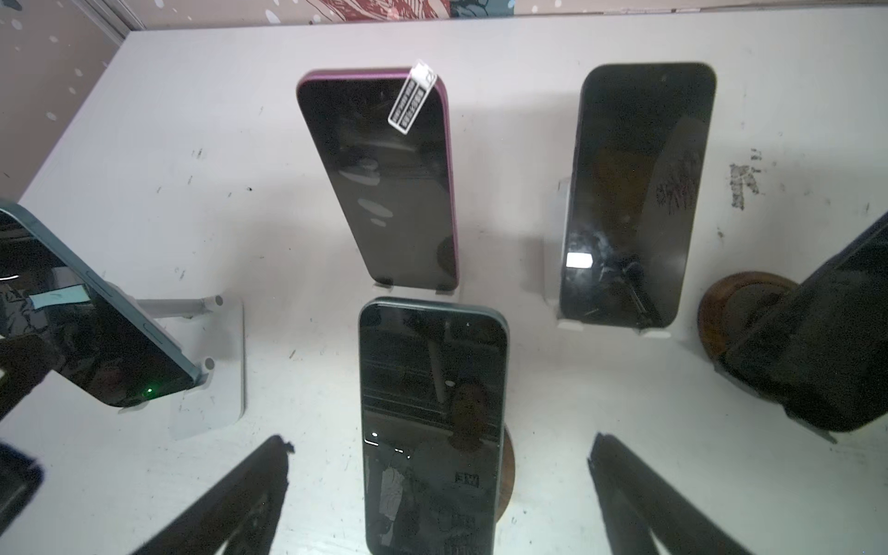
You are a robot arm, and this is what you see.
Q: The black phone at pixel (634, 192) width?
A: The black phone at pixel (634, 192): about 7.3 centimetres.
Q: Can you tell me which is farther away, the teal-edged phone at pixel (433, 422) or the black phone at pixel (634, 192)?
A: the black phone
